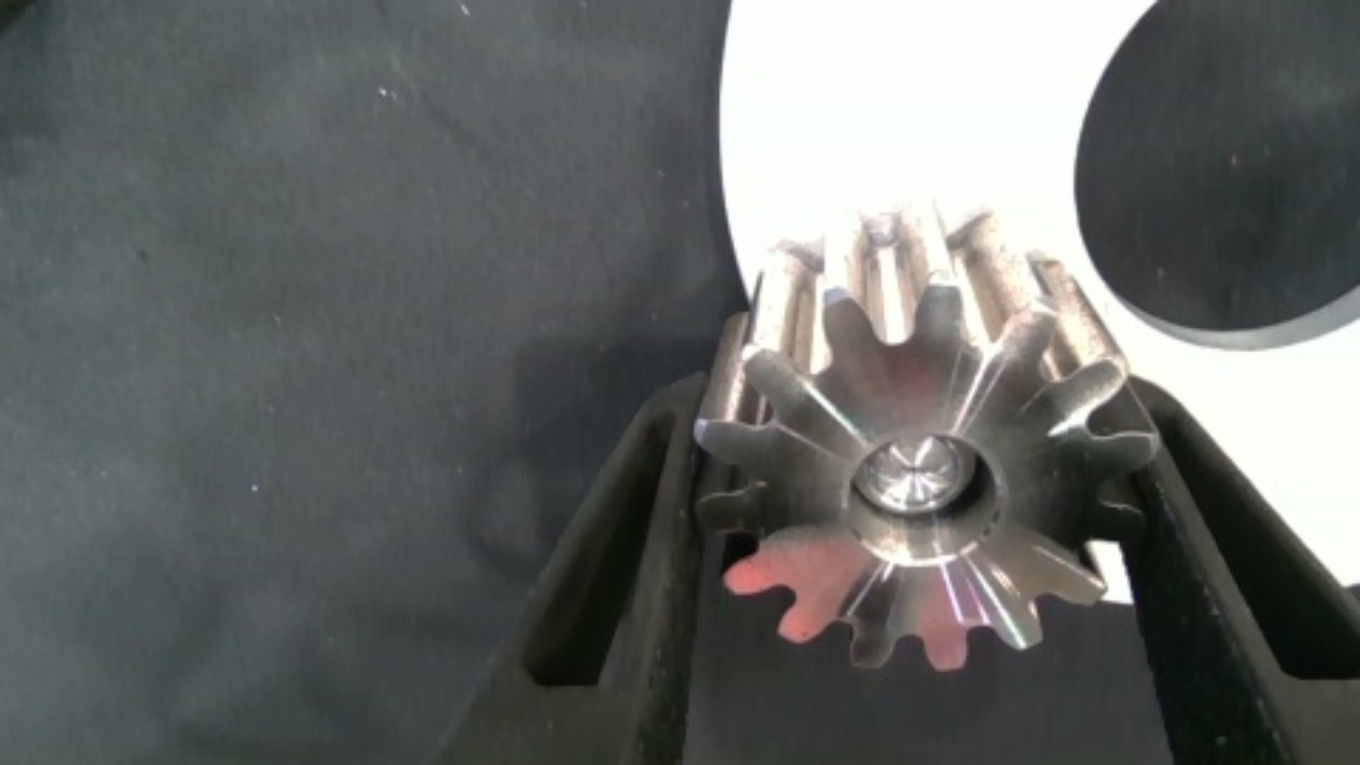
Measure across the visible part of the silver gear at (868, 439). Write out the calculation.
True span ≈ 4.9 cm
Edges: (698, 439), (1154, 439)
Span in pixels = 1154 - 698 = 456 px
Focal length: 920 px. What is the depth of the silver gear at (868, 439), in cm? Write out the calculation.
Depth = focal length * true span / span in pixels = 920 * 4.9 / 456 = 9.9 cm
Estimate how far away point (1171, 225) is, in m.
0.122
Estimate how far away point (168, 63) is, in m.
0.119
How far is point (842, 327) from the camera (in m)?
0.094
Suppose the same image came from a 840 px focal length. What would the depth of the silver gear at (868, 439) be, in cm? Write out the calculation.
Depth = focal length * true span / span in pixels = 840 * 4.9 / 456 = 9.0 cm
